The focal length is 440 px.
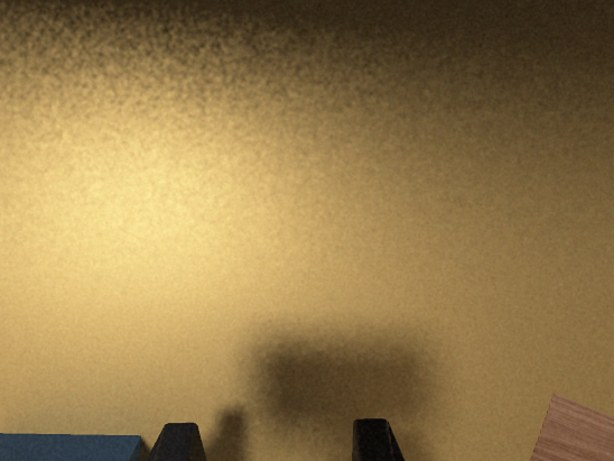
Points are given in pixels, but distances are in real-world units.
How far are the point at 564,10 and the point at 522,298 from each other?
11.9 cm

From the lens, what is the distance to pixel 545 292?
0.577ft

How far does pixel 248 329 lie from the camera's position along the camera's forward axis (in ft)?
0.511

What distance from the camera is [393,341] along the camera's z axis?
0.540ft

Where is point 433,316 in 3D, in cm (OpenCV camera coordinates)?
(4.9, 3.3, 16.8)

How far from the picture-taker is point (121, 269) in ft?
0.490

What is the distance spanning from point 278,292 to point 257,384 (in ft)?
0.111

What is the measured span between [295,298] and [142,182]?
0.068 metres

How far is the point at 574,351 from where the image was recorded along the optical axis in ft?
0.582

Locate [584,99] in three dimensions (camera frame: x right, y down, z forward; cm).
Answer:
(11.4, -5.4, 18.2)

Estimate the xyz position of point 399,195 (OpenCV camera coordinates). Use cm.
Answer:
(3.5, -1.3, 16.7)

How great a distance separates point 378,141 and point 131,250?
98 millimetres

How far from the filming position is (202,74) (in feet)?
0.512

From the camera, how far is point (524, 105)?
0.581ft

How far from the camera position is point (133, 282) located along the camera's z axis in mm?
150

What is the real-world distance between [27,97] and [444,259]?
0.159 metres

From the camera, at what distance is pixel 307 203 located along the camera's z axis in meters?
0.161
